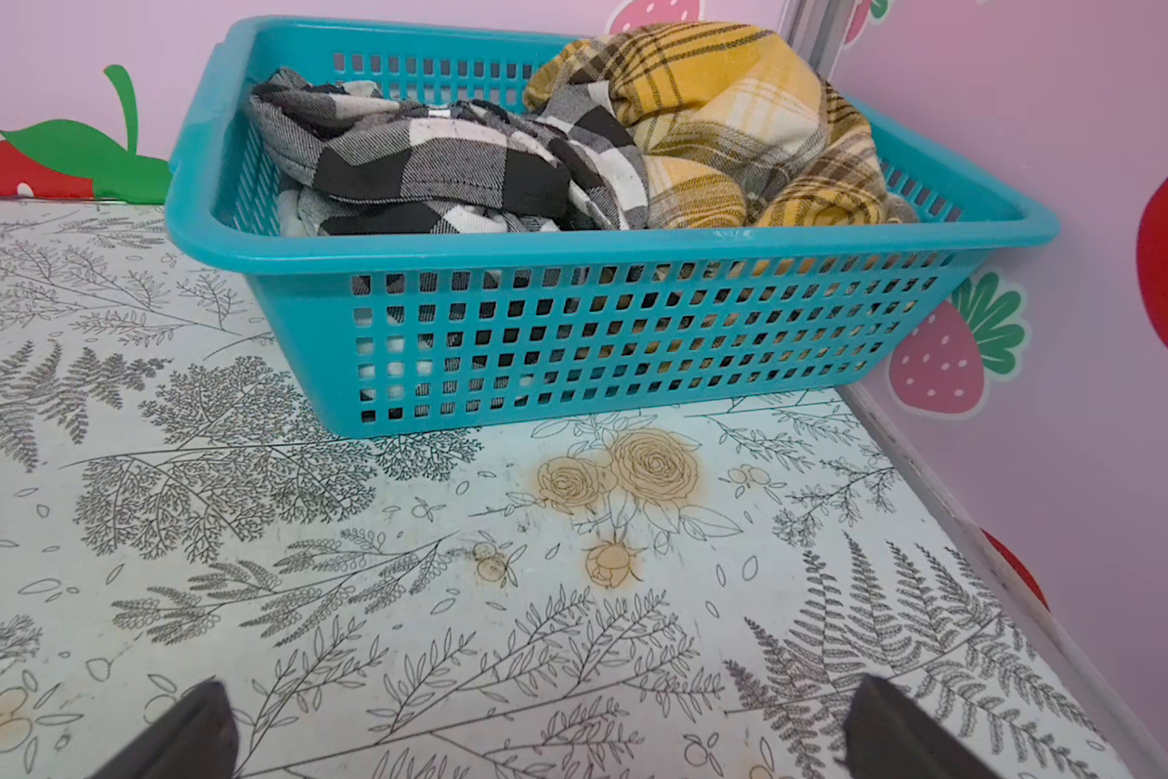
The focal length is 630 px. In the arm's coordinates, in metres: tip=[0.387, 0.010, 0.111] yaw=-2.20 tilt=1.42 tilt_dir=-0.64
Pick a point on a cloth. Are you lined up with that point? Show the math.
Cloth: pixel (461, 169)
Spot straight below the gripper: below the picture
Offset right in the picture ≈ -0.031 m
Offset up in the picture ≈ 0.192 m
Picture right, in the arm's axes = (cos(yaw), sin(yaw)) = (cos(-2.20), sin(-2.20)) = (-0.589, -0.808)
Picture up, in the arm's axes = (-sin(yaw), cos(yaw)) = (0.808, -0.589)
Move = offset right · picture right + offset up · picture up = -0.031 · (-0.589, -0.808) + 0.192 · (0.808, -0.589) = (0.173, -0.088) m
Target = tip + move = (0.387, 0.010) + (0.173, -0.088) = (0.560, -0.078) m
Distance to move = √(0.173² + (-0.088)²) = 0.194 m
Lined up (within 0.02 m)? 0.194 ≥ 0.02, so no
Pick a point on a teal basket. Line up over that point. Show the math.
Teal basket: pixel (454, 327)
Spot straight below the gripper: below the picture
Offset right in the picture ≈ -0.026 m
Offset up in the picture ≈ 0.143 m
Picture right, in the arm's axes = (cos(yaw), sin(yaw)) = (cos(-2.20), sin(-2.20)) = (-0.589, -0.808)
Picture up, in the arm's axes = (-sin(yaw), cos(yaw)) = (0.808, -0.589)
Move = offset right · picture right + offset up · picture up = -0.026 · (-0.589, -0.808) + 0.143 · (0.808, -0.589) = (0.131, -0.063) m
Target = tip + move = (0.387, 0.010) + (0.131, -0.063) = (0.518, -0.053) m
Distance to move = √(0.131² + (-0.063)²) = 0.145 m
Lined up already (within 0.02 m)? 0.145 ≥ 0.02, so no
